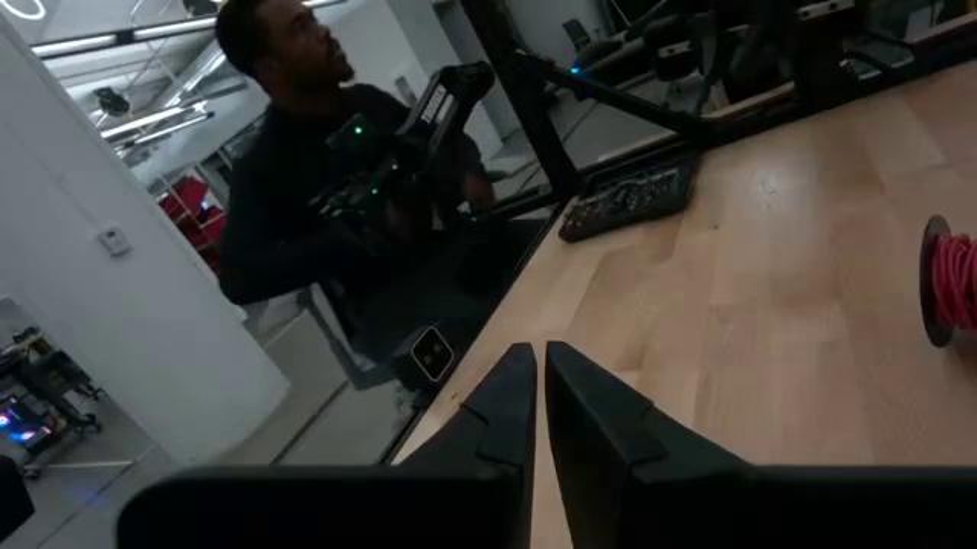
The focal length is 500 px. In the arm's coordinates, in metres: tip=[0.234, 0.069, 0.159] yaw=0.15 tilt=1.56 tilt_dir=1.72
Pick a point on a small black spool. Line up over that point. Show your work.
Small black spool: pixel (938, 227)
Spot straight below the gripper: below the picture
Offset right in the picture ≈ 0.193 m
Offset up in the picture ≈ 0.153 m
Picture right, in the arm's axes = (cos(yaw), sin(yaw)) = (cos(0.15), sin(0.15)) = (0.989, 0.149)
Picture up, in the arm's axes = (-sin(yaw), cos(yaw)) = (-0.149, 0.989)
Move = offset right * picture right + offset up * picture up = 0.193 * (0.989, 0.149) + 0.153 * (-0.149, 0.989) = (0.168, 0.180) m
Goal = tip + move = (0.234, 0.069) + (0.168, 0.180) = (0.402, 0.249) m
Distance to move = sqrt(0.168^2 + 0.180^2) = 0.246 m
Lined up before moving (within 0.02 m)? 0.246 >= 0.02, so no
